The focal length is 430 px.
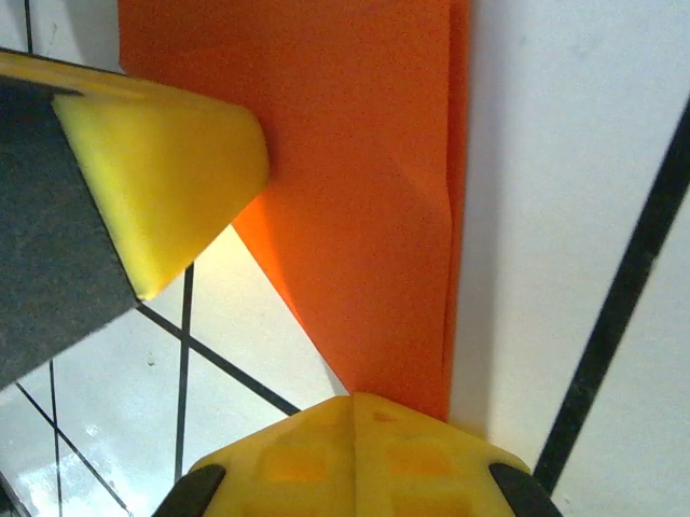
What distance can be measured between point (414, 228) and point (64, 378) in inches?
7.64

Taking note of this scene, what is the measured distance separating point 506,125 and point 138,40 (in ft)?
0.333

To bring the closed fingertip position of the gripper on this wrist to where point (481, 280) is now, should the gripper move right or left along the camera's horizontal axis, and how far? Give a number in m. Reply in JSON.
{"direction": "right", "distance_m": 0.022}

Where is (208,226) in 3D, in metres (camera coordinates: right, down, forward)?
(-0.025, -0.007, 0.080)

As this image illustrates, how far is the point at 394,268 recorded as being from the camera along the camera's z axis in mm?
81

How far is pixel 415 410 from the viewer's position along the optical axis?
8.4cm

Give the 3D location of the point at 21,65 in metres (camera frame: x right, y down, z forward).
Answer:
(-0.055, -0.034, 0.071)

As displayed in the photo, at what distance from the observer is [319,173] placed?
87 millimetres

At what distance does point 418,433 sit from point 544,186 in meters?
0.045

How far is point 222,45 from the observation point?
0.096 m

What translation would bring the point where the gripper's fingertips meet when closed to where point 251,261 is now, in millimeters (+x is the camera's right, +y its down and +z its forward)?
(-25, -35, 13)

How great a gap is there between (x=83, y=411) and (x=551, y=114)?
213 mm

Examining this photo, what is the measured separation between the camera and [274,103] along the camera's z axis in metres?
0.089

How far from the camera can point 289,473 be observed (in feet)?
0.231

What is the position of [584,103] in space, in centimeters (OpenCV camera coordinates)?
(3.4, -2.3, 6.0)

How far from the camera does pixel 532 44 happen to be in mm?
63

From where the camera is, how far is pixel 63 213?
0.062 m

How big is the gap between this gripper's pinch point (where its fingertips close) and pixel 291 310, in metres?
0.028

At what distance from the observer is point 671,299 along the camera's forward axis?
5.8cm

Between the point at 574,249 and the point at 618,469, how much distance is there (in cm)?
3.5

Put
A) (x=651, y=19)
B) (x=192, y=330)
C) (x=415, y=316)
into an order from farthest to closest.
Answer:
(x=192, y=330)
(x=415, y=316)
(x=651, y=19)

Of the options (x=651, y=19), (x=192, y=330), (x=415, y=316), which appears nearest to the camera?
(x=651, y=19)

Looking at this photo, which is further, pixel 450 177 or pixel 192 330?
pixel 192 330

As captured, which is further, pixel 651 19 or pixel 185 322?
pixel 185 322

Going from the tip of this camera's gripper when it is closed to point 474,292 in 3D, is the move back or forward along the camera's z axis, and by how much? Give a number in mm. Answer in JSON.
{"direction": "back", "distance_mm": 18}

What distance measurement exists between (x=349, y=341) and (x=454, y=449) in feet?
0.103

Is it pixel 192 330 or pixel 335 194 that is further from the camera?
pixel 192 330
